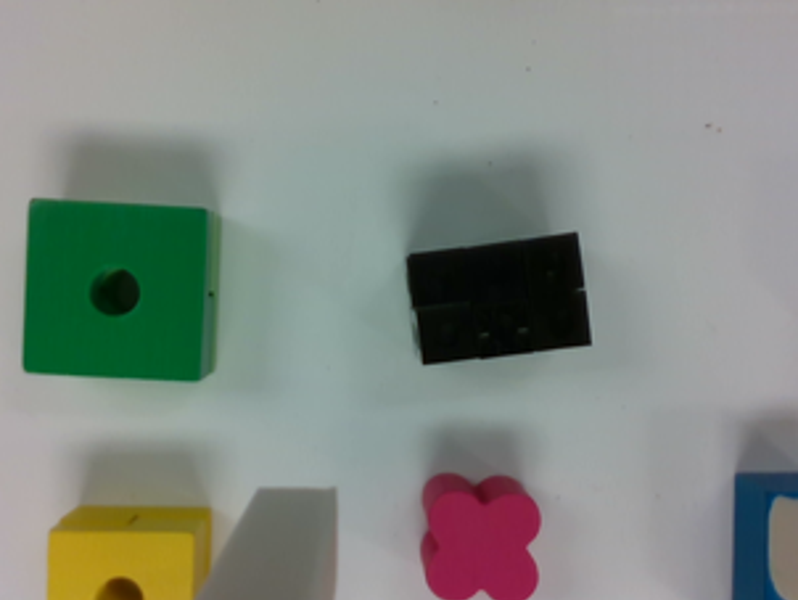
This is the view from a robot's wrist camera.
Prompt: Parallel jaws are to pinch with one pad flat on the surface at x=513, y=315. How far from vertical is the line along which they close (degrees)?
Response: 5

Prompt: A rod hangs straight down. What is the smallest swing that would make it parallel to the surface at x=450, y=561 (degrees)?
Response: 89

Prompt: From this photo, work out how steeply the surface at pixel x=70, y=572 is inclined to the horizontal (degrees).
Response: 2

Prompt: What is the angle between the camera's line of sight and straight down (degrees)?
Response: 3

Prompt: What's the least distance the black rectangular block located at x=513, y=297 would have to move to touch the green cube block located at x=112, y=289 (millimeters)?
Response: 68

